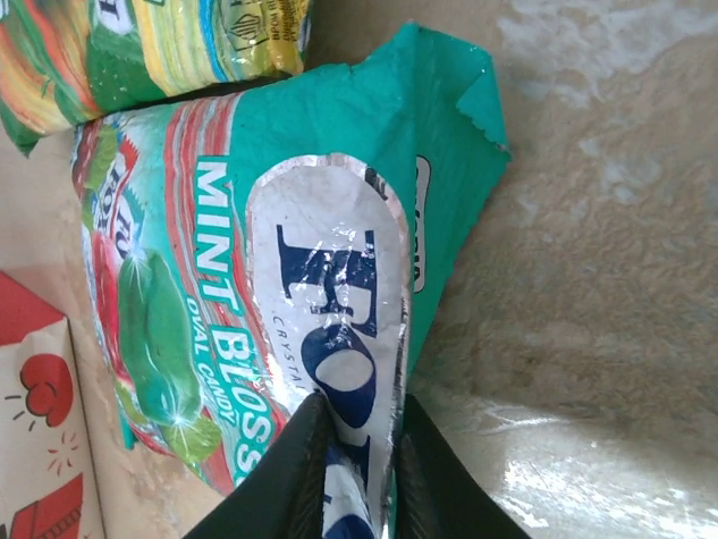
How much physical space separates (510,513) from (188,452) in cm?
8.5

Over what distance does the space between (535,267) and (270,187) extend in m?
0.051

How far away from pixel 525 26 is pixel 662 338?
0.057 metres

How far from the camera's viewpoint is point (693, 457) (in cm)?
7.6

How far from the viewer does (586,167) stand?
75 millimetres

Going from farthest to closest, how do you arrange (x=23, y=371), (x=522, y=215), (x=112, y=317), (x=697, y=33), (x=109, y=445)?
(x=109, y=445) → (x=23, y=371) → (x=112, y=317) → (x=522, y=215) → (x=697, y=33)

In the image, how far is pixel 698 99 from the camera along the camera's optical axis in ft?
0.210

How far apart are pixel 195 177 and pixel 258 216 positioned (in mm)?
22

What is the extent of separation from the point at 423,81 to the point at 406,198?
0.019 metres

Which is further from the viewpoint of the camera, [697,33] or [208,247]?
[208,247]

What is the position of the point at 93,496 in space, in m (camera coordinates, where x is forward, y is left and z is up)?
(0.275, 0.164, -0.140)

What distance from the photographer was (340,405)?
8.2 centimetres

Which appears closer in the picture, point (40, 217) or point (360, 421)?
point (360, 421)

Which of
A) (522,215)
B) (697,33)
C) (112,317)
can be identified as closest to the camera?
(697,33)

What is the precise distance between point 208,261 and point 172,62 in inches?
1.74

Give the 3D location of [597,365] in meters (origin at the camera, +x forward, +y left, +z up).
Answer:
(0.082, -0.044, -0.018)

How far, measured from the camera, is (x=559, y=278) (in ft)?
0.269

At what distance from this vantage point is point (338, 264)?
0.240 ft

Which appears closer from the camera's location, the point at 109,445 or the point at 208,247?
the point at 208,247

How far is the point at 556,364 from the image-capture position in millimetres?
86

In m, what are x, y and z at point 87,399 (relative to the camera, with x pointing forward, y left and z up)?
(0.252, 0.154, -0.074)

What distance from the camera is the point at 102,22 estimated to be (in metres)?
0.100

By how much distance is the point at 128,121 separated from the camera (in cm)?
11.5
